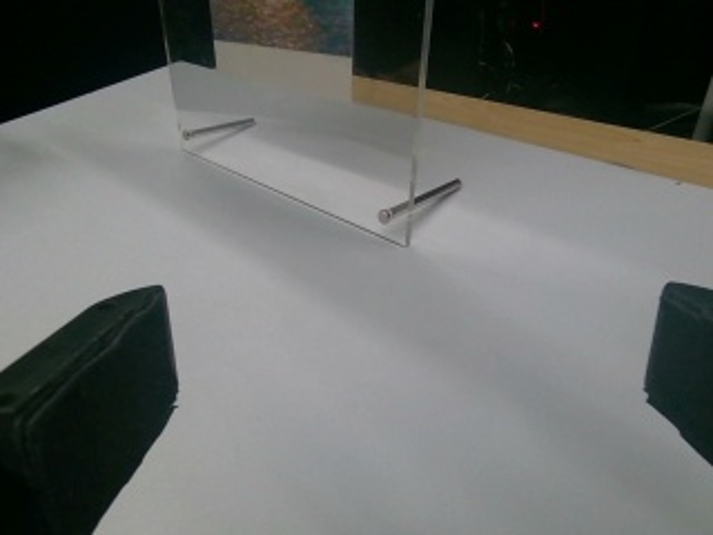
1. farther from camera: pixel (473, 502) than pixel (250, 192)?
no
2. What is the distance between the camera and pixel (435, 161)? I need it in metres. Tell me briefly.
About 0.338 metres from the camera.
3. Checking: how far is pixel (27, 157) from my camera right now? I need it in metres. Tell me briefly.
0.444 metres from the camera.
4. Is it more than 0.1 metres from the camera to pixel (206, 195)?
yes
5. Is pixel (116, 244) in front of pixel (475, 76), as seen from the camera?
yes
6. Give me the direct distance from pixel (473, 502) to pixel (206, 195). I need it in metres. Tell me briefly.
Around 0.270 metres, point to point.
